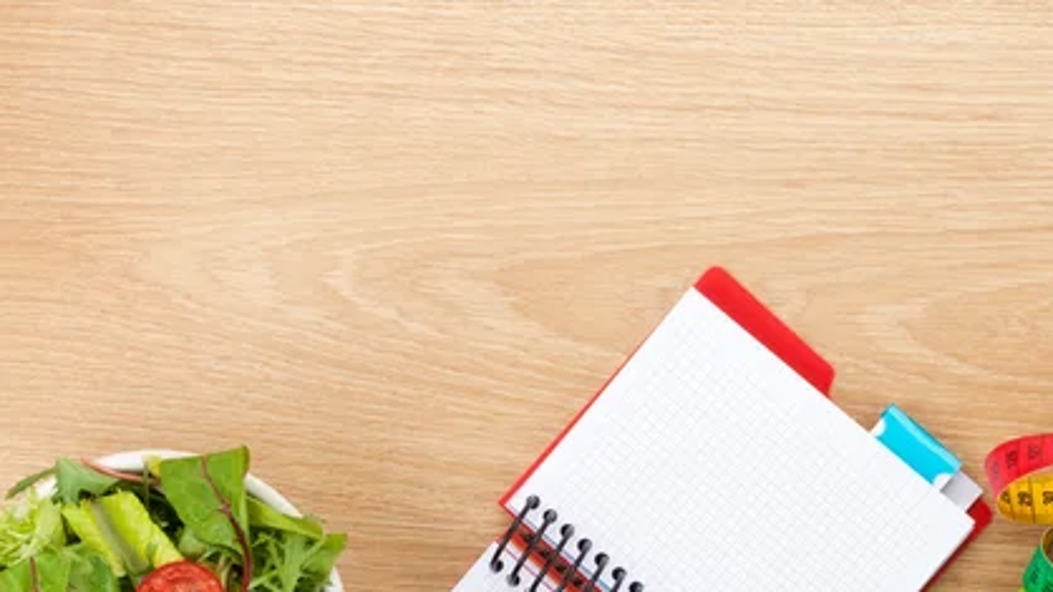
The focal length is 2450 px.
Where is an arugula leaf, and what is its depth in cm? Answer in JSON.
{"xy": [215, 505], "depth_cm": 92.4}
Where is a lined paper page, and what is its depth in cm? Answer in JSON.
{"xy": [749, 505], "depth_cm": 102.0}
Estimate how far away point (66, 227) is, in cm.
102.1
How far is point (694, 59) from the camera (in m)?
1.024
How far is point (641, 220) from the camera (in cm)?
102.4
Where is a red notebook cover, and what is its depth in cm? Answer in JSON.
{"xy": [777, 343], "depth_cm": 102.1}
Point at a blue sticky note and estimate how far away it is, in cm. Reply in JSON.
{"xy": [918, 447], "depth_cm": 101.3}
